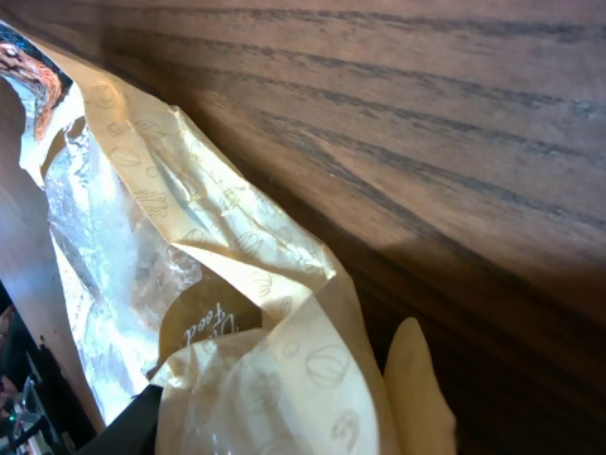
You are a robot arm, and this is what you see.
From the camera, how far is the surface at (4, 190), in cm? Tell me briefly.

That's 36.6 centimeters.

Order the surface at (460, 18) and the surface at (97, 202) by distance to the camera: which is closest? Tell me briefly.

The surface at (460, 18), I think.

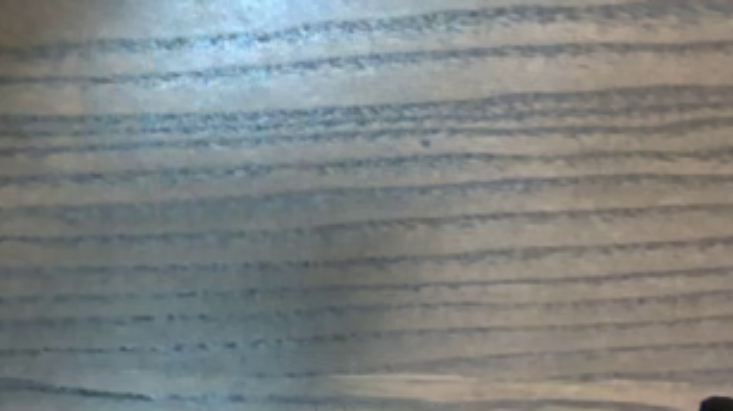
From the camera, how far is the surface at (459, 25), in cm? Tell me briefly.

That's 14.7 centimeters.

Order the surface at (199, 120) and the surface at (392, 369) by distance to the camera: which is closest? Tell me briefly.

The surface at (199, 120), I think.

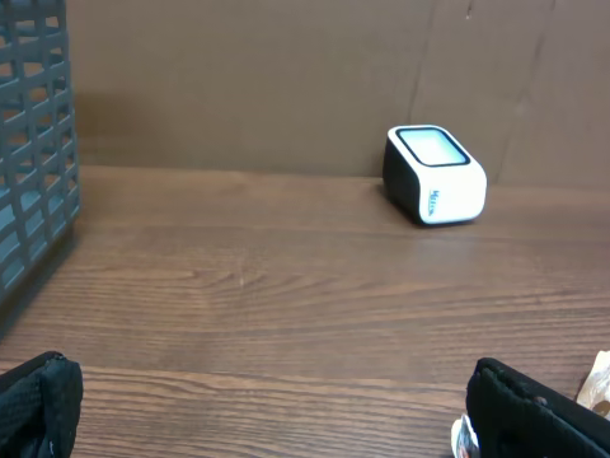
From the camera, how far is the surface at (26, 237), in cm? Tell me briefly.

That's 30.7 centimeters.

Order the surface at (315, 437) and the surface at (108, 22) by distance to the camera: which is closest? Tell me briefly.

The surface at (315, 437), I think.

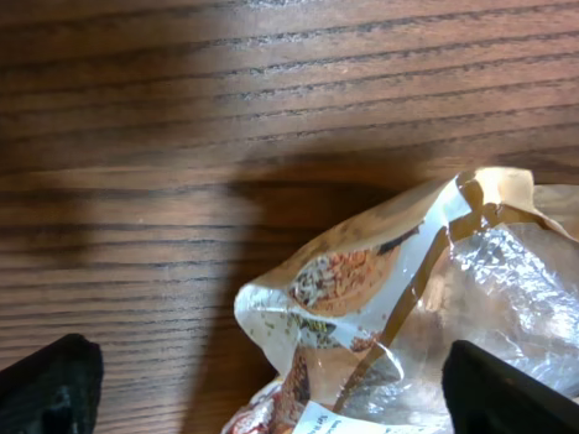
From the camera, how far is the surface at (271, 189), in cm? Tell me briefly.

That's 11.4 centimeters.

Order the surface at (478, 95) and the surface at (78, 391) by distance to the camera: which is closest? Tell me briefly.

The surface at (78, 391), I think.

